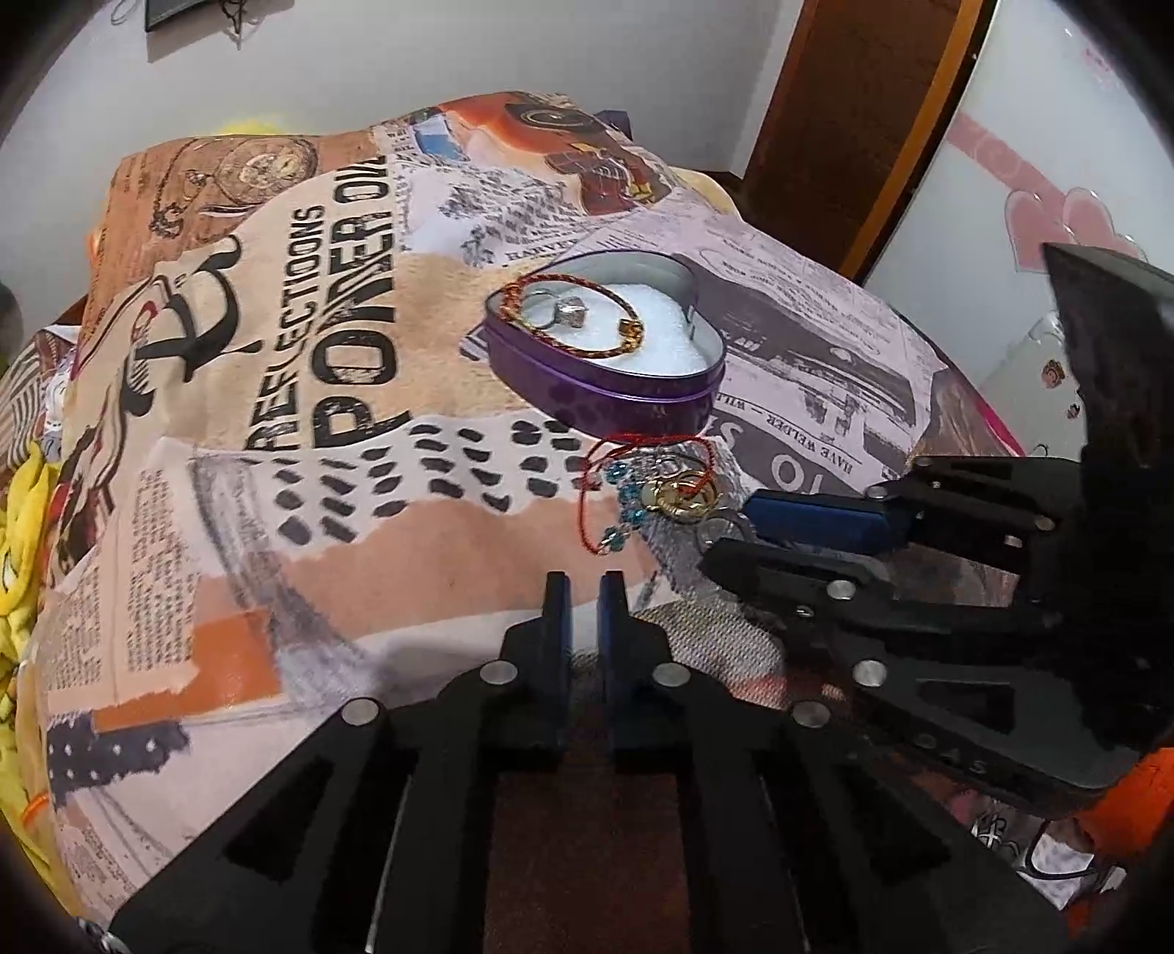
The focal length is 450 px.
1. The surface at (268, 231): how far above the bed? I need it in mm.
about 19 mm
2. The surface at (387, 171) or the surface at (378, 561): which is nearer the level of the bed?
the surface at (378, 561)
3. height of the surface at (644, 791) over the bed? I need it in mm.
about 0 mm
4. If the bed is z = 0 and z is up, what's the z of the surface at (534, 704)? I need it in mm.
about 29 mm
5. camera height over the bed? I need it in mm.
about 115 mm
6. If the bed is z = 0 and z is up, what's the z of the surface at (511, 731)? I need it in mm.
about 31 mm
